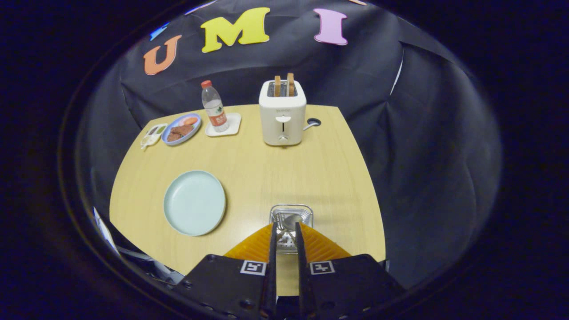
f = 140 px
[INFO] the surface at [273, 72] distance from the plate at [194, 202]: 68.1 cm
[INFO] nearer to lens (the surface at [285, 131] / the surface at [235, 222]): the surface at [235, 222]
[INFO] the surface at [273, 72] depth beyond the surface at [322, 174]: 14.7 cm
[INFO] depth at the plate at [194, 202]: 31.1 cm
[INFO] camera-to-surface at [369, 136] distance: 82.9 cm
[INFO] the surface at [254, 70] observed depth: 52.2 cm
